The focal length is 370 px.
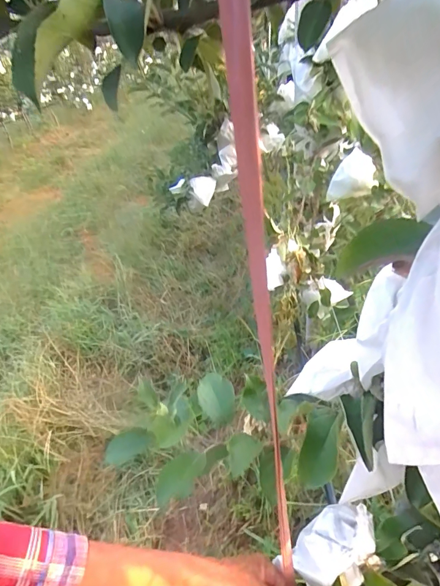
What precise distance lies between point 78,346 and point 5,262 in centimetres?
105.0

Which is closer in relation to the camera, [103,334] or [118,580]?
[118,580]

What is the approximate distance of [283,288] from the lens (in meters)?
1.01

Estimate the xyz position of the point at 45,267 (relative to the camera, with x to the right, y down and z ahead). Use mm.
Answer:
(-1014, -149, 2148)

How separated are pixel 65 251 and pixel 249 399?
2146 millimetres

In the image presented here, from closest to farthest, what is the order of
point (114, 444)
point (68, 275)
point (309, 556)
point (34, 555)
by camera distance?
point (34, 555) → point (309, 556) → point (114, 444) → point (68, 275)

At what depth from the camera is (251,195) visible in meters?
0.14

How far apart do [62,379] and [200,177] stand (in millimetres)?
1050

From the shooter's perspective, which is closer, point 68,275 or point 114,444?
point 114,444

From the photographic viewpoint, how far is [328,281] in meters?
1.04

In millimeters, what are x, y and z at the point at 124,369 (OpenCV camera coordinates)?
(-390, 311, 1501)

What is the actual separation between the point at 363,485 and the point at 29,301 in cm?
172.7

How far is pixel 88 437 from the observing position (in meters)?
1.27

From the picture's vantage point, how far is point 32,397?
1.30 meters

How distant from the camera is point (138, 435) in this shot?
53.8 centimetres

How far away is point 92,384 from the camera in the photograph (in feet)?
4.93

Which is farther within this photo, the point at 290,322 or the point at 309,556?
the point at 290,322

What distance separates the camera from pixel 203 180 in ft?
5.55

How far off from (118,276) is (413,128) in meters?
1.86

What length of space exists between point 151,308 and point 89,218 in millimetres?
1271

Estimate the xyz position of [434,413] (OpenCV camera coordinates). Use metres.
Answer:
(0.100, 0.056, 0.172)

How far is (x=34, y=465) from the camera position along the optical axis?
43.53 inches

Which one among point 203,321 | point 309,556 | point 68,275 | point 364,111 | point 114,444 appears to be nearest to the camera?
point 364,111
